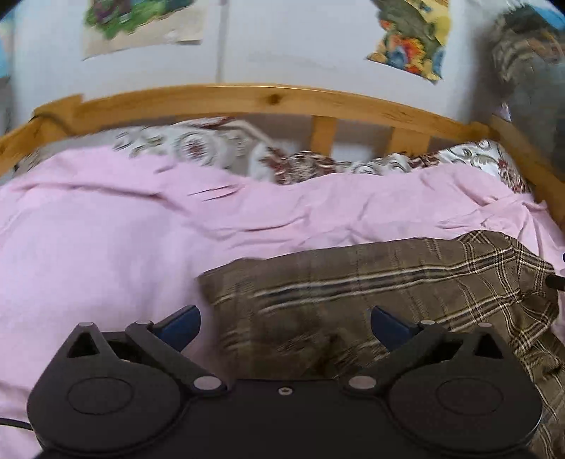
The camera is separated from the brown plaid garment located at (371, 282) by 0.271 m.
The depth gap between the pink sheet located at (105, 240) and the farther wooden bed rail located at (247, 99) is 0.246 m.
Taking depth into account, the point at (188, 327) and the point at (372, 214) are 0.340 m apart.
The depth at the point at (347, 168) is 0.508 m.
In this image, the depth of the point at (305, 118) is roughly 0.487 m.
Looking through the camera, the point at (188, 327) is about 0.121 m away.
In camera coordinates, the point at (372, 214) has a depth of 0.395 m.
The point at (113, 278) sits 0.175 m from the camera.
